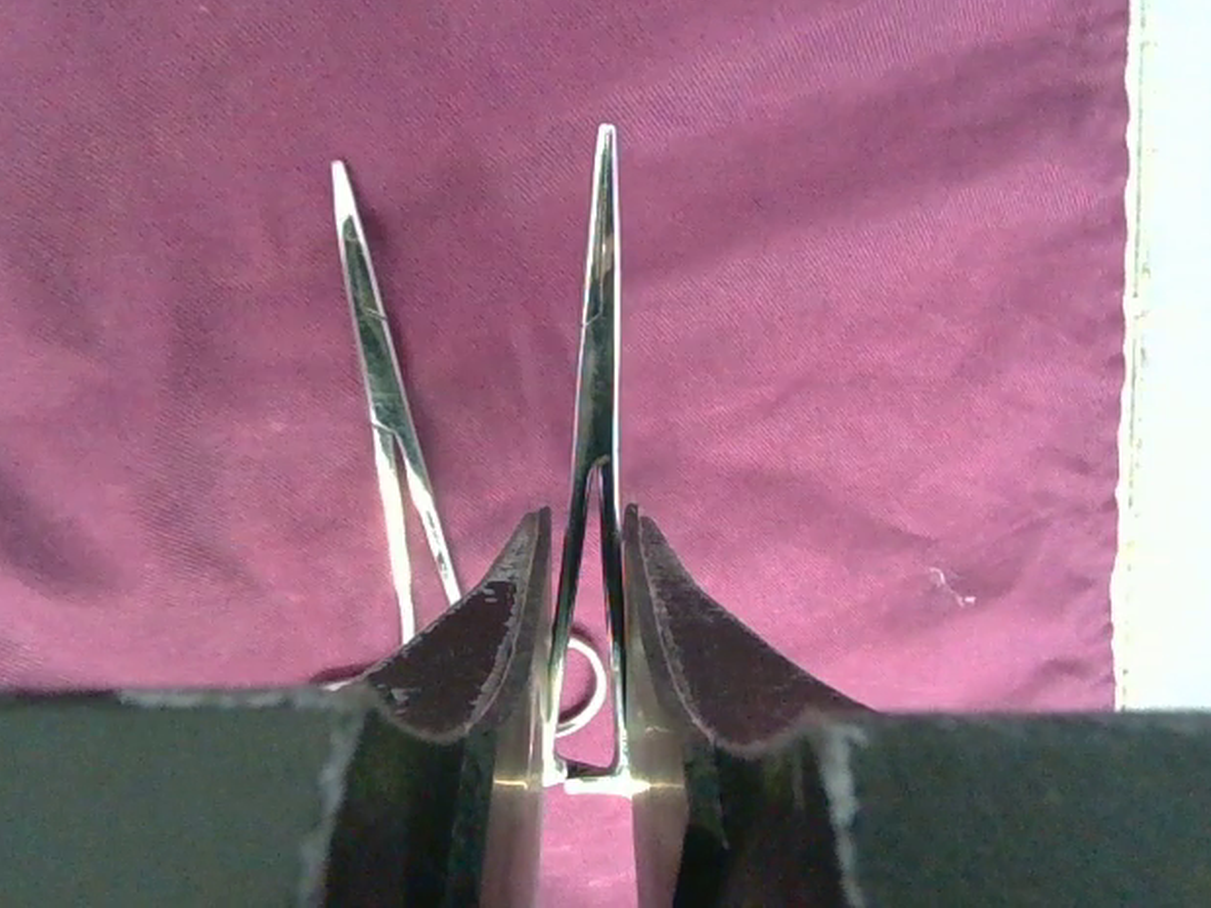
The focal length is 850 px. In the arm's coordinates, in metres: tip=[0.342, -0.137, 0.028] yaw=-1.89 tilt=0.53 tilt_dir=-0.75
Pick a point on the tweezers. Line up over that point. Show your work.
Tweezers: pixel (398, 453)
Spot straight below the gripper: (576, 507)
Gap right in the picture ≈ -0.031 m
Gap up in the picture ≈ 0.013 m
Picture right, in the arm's axes = (cos(yaw), sin(yaw)) = (cos(-1.89), sin(-1.89)) = (-0.314, -0.949)
Picture up, in the arm's axes = (-sin(yaw), cos(yaw)) = (0.949, -0.314)
Move = gap right × picture right + gap up × picture up = -0.031 × (-0.314, -0.949) + 0.013 × (0.949, -0.314) = (0.022, 0.025) m
New position = tip + move = (0.342, -0.137) + (0.022, 0.025) = (0.364, -0.112) m
Distance to move = √(0.022² + 0.025²) = 0.033 m
Lined up before moving (within 0.02 m)? 0.033 ≥ 0.02, so no
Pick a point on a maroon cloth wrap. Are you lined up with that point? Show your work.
Maroon cloth wrap: pixel (69, 492)
Spot straight below the gripper: (576, 507)
Gap right in the picture ≈ -0.084 m
Gap up in the picture ≈ 0.012 m
Picture right, in the arm's axes = (cos(yaw), sin(yaw)) = (cos(-1.89), sin(-1.89)) = (-0.314, -0.949)
Picture up, in the arm's axes = (-sin(yaw), cos(yaw)) = (0.949, -0.314)
Move = gap right × picture right + gap up × picture up = -0.084 × (-0.314, -0.949) + 0.012 × (0.949, -0.314) = (0.038, 0.076) m
New position = tip + move = (0.342, -0.137) + (0.038, 0.076) = (0.380, -0.061) m
Distance to move = √(0.038² + 0.076²) = 0.085 m
Lined up (within 0.02 m)? 0.085 ≥ 0.02, so no
